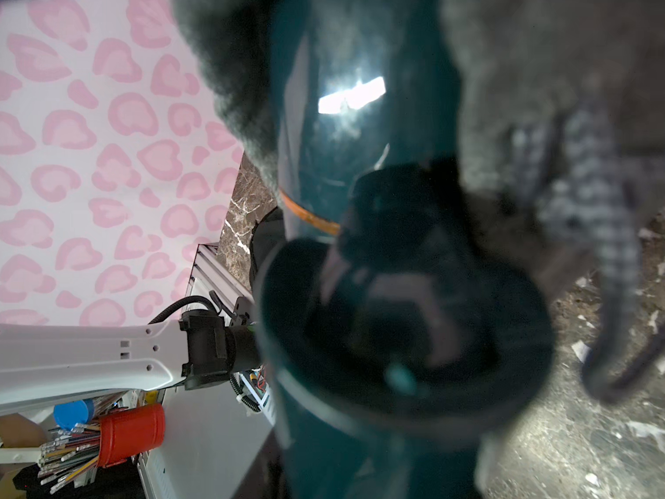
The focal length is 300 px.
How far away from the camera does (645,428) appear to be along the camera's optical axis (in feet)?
0.608

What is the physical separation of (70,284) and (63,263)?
4.1 centimetres

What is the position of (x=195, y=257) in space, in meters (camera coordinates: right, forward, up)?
(-0.310, 0.694, -0.017)

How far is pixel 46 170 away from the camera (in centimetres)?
49.9

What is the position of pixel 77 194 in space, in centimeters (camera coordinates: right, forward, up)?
(-43.0, 53.1, 8.6)

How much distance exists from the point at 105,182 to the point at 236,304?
30.7 cm

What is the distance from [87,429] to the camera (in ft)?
2.035

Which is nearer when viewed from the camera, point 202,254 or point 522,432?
point 522,432

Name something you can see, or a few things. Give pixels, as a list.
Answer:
- orange band (308,217)

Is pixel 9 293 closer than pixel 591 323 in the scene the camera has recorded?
No

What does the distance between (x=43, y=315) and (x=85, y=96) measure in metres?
0.361

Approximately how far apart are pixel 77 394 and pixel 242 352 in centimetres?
18.3

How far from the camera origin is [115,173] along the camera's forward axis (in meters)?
0.554

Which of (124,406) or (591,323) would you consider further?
(124,406)

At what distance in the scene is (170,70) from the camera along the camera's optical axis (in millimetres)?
554

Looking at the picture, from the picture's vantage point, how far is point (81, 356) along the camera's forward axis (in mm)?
273

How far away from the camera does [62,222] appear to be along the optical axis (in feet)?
1.744

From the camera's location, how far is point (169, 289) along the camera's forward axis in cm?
68.3
